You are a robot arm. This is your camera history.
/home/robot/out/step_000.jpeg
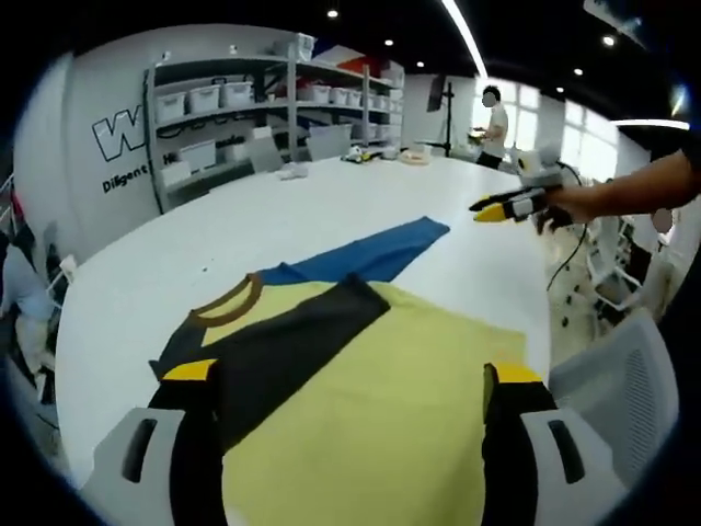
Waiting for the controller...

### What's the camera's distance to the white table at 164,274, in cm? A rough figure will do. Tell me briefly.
Roughly 37 cm.

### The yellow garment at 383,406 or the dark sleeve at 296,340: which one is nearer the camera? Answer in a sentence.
Pretty sure it's the yellow garment.

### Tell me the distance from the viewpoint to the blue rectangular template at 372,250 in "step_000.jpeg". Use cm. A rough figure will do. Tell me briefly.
Roughly 44 cm from the viewpoint.

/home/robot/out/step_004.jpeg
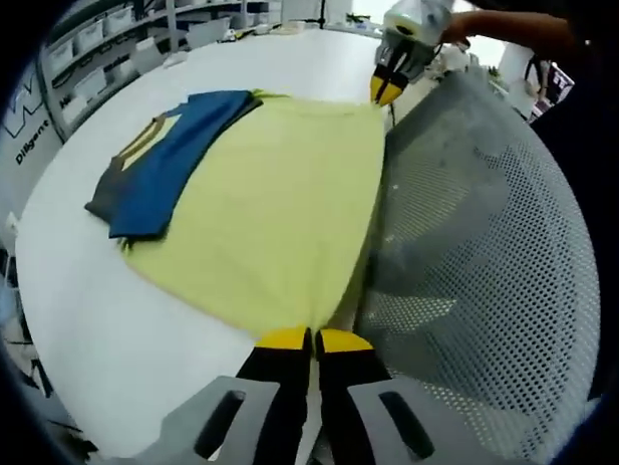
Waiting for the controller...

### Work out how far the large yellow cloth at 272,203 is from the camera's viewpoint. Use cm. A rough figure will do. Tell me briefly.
21 cm or so.

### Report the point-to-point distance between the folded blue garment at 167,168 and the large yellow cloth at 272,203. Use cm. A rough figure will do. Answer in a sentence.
I'd say 16 cm.

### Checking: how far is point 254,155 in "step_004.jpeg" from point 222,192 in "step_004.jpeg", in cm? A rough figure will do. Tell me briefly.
About 7 cm apart.

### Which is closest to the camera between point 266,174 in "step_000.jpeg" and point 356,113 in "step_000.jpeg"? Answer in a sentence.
Point 266,174 in "step_000.jpeg" is the nearer one.

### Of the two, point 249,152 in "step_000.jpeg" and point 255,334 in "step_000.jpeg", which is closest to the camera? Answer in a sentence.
Point 255,334 in "step_000.jpeg" is closest.

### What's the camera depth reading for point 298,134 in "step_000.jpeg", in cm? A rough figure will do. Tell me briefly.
291 cm or so.

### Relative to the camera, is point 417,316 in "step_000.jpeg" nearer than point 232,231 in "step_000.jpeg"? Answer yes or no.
yes

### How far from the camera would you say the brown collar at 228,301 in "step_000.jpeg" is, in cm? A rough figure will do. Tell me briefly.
Looks like 32 cm.

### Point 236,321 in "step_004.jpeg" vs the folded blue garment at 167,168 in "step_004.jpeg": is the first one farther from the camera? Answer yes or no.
no

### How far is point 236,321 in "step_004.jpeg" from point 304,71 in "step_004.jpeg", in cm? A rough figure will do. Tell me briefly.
approx 56 cm

